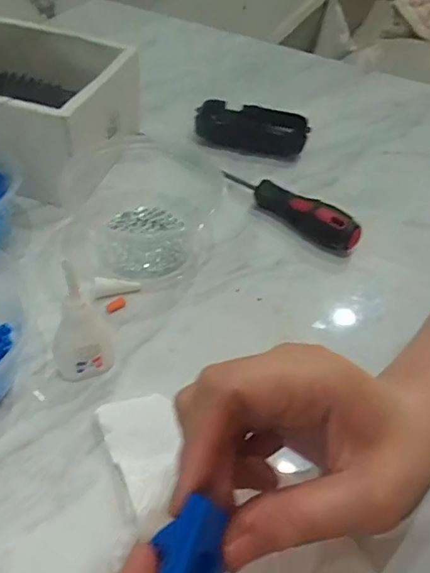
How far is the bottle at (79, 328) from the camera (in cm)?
28.0
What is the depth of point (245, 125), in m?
0.48
